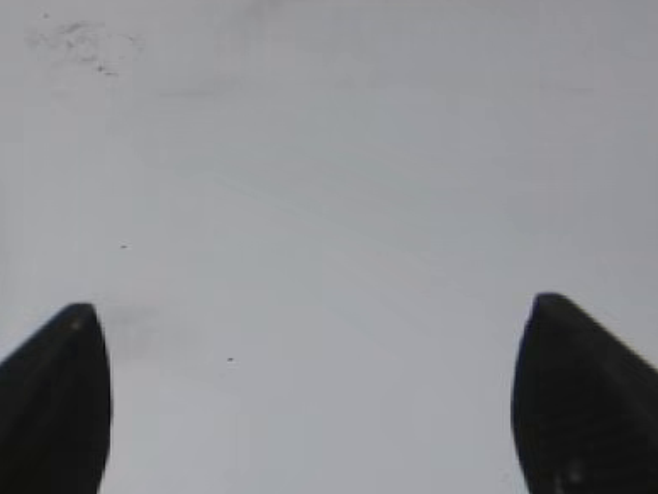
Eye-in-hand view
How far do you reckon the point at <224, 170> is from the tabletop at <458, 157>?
approximately 4.6 inches

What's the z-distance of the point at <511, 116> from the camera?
approximately 17.0 inches

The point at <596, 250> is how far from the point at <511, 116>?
approximately 3.6 inches

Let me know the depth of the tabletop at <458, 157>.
approximately 16.3 inches

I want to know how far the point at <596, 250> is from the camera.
approximately 15.0 inches

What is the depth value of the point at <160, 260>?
approximately 14.7 inches

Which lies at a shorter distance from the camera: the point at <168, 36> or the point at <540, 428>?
the point at <540, 428>

